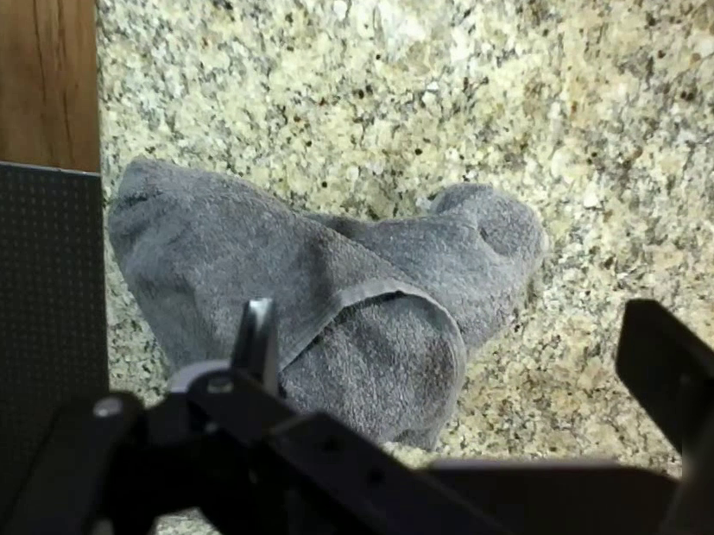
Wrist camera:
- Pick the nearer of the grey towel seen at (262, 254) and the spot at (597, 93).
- The grey towel seen at (262, 254)
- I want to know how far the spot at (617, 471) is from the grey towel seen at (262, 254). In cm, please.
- Approx. 30.3 centimetres
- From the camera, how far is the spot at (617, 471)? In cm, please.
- Approx. 9.8 centimetres
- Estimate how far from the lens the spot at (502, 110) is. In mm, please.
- Approx. 457 millimetres
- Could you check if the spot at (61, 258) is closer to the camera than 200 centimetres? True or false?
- True
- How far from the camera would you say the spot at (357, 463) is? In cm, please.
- Approx. 8.8 centimetres
